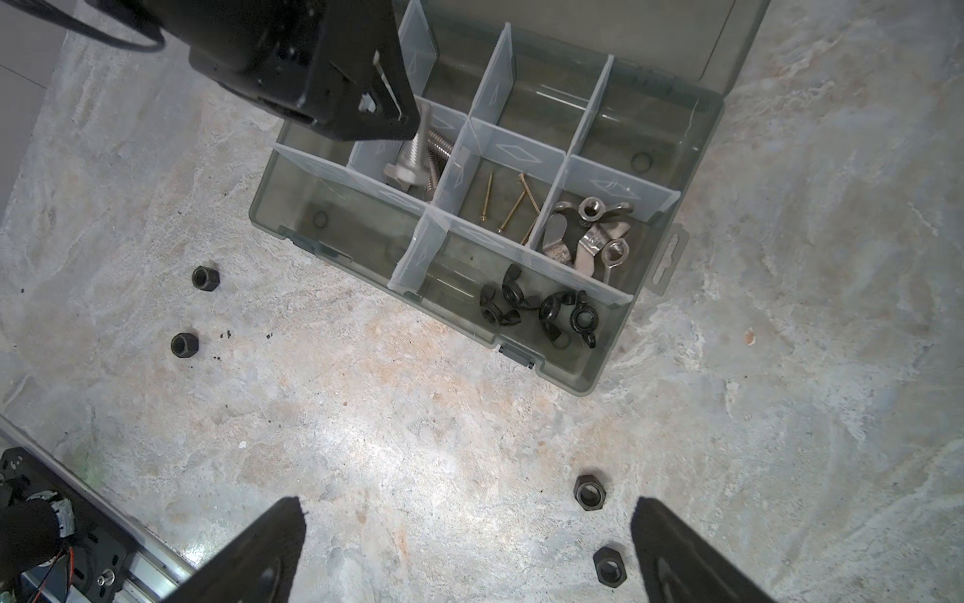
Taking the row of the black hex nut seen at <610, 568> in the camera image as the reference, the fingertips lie above it.
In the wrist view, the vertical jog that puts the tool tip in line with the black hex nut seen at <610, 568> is 18.0 cm down.
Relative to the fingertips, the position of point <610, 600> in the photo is lower.
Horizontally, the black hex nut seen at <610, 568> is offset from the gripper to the right.
